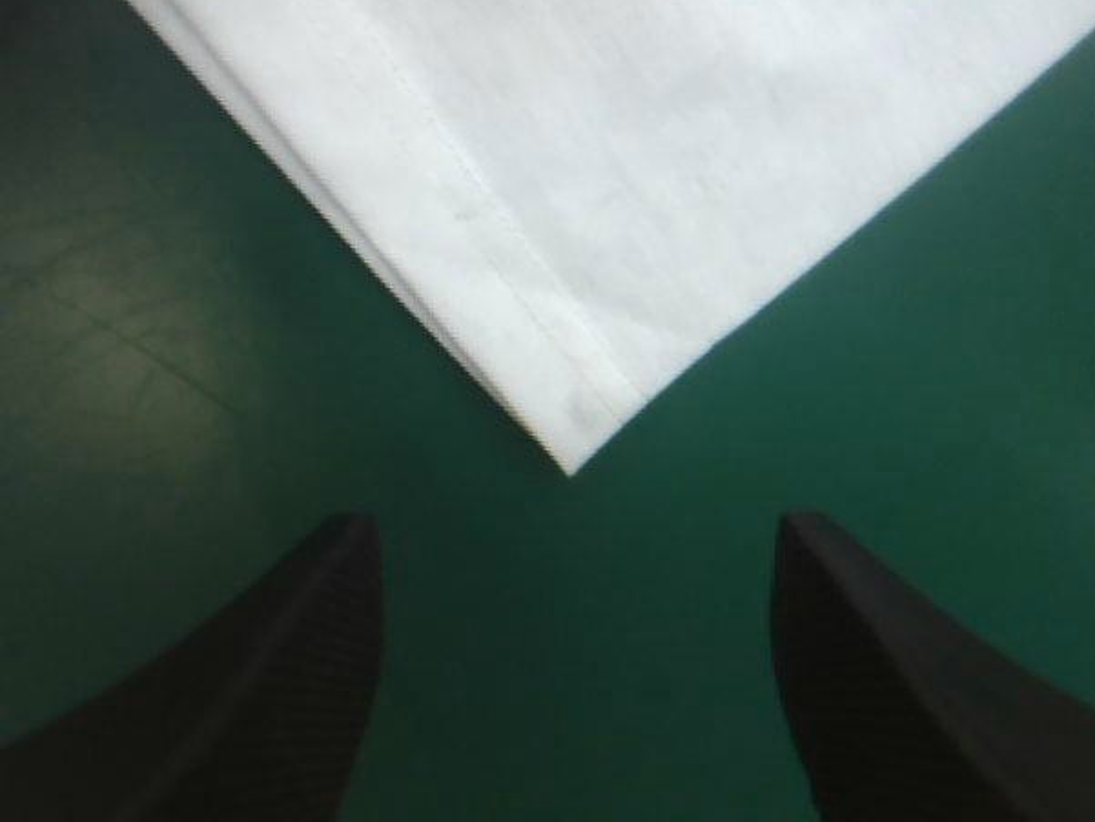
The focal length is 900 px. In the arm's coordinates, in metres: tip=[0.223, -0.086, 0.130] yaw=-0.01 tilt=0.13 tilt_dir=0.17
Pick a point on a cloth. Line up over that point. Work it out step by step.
Cloth: pixel (585, 152)
Going straight down, the gripper lands at: (550, 435)
Error right in the picture ≈ 0.007 m
Error up in the picture ≈ 0.050 m
Picture right, in the arm's axes = (cos(yaw), sin(yaw)) = (cos(-0.01), sin(-0.01)) = (1.000, -0.010)
Picture up, in the arm's axes = (-sin(yaw), cos(yaw)) = (0.010, 1.000)
Move = error right × picture right + error up × picture up = 0.007 × (1.000, -0.010) + 0.050 × (0.010, 1.000) = (0.007, 0.050) m
Target = tip + move = (0.223, -0.086) + (0.007, 0.050) = (0.230, -0.036) m
Distance to move = √(0.007² + 0.050²) = 0.050 m
Already lined up (within 0.02 m)? 0.050 ≥ 0.02, so no
